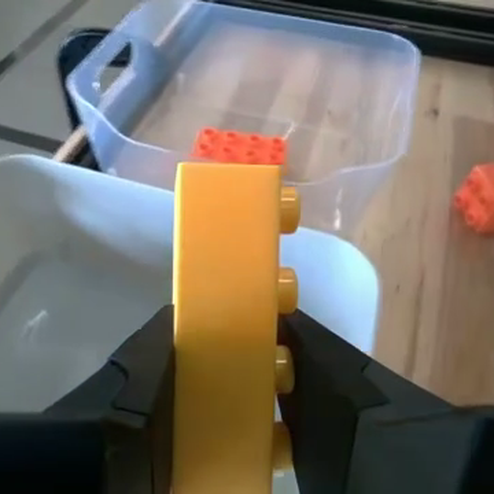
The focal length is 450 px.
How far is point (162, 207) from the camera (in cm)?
21.5
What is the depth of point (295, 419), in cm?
8.4
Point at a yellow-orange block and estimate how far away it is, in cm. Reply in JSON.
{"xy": [227, 302], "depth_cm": 8.5}
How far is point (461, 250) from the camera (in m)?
0.28
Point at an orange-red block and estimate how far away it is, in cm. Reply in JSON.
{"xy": [240, 143], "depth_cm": 30.6}
